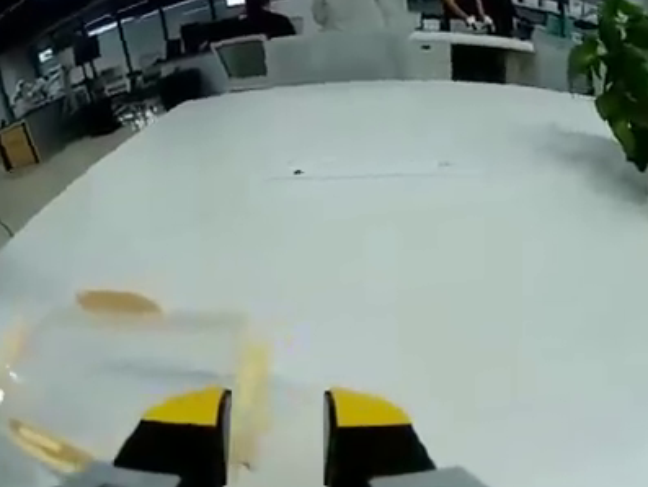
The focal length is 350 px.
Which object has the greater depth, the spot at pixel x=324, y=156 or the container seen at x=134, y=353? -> The spot at pixel x=324, y=156
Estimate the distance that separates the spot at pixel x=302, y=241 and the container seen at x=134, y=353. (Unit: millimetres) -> 194 mm
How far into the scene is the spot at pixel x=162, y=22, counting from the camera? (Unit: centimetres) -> 330.4 cm
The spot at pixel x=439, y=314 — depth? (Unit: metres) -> 0.258 m
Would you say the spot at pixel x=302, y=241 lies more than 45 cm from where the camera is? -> Nope
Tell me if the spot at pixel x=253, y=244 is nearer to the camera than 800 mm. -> Yep
